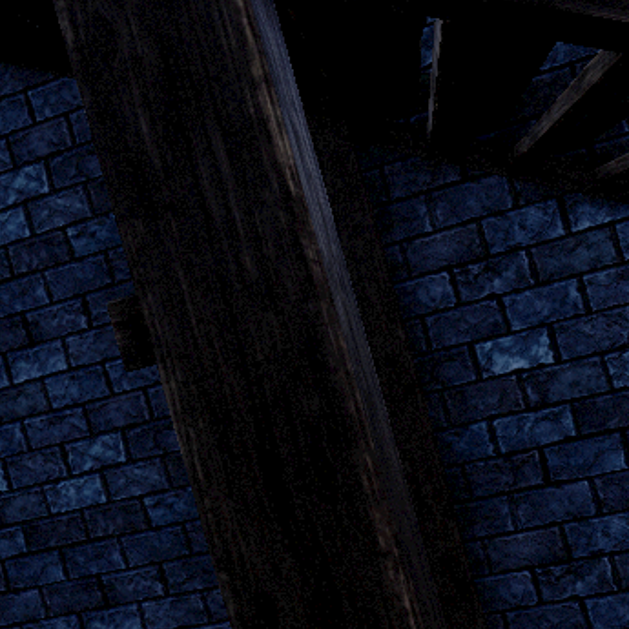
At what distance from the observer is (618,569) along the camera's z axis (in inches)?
110

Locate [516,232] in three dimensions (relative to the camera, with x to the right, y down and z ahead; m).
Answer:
(0.95, -0.39, 2.71)

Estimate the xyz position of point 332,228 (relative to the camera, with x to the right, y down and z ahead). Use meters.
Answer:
(0.04, -0.18, 1.17)

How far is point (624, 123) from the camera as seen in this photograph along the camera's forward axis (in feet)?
8.47

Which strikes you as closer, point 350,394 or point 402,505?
point 350,394

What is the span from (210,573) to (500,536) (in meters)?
1.51

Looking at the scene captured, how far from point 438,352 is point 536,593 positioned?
126cm

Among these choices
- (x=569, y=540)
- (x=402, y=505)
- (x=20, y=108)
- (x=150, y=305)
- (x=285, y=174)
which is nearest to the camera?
(x=285, y=174)

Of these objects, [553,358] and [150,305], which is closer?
[150,305]

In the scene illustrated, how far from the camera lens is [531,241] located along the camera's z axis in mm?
2703

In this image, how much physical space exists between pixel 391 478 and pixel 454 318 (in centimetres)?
185

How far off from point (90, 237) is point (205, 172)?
2.38 meters

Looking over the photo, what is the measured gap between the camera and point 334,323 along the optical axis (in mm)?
940

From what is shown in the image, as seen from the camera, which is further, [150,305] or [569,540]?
[569,540]

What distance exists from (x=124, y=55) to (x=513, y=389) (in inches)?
92.9

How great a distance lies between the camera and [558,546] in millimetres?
2823

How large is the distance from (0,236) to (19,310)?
42 cm

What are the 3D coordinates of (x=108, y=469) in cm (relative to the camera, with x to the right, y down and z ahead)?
(-111, 83, 320)

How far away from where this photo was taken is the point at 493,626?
2.92 meters

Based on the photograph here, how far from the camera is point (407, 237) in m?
2.80

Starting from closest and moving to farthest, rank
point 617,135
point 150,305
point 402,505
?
point 150,305 < point 402,505 < point 617,135

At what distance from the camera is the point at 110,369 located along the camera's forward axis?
3143 mm

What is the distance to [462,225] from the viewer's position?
9.02ft
